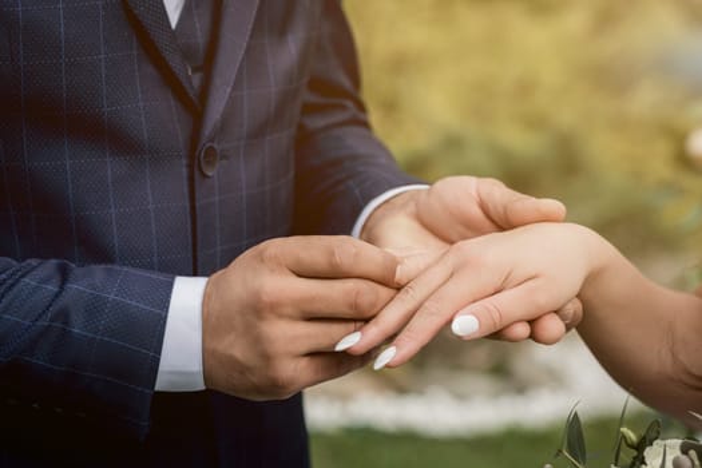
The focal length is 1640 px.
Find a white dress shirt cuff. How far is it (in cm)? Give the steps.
Pixel: (183, 338)
Edges: (178, 391), (189, 277)
Span in the image = sqrt((189 - 178)**2 + (391 - 277)**2) = 115 px
Real span ~ 7.0 cm
Distance from the camera = focal length * real span / span in the image = 1640 * 7.0 / 115 = 99.8 cm
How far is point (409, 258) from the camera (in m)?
1.061
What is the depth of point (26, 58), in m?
1.019
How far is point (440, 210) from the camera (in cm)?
111.3
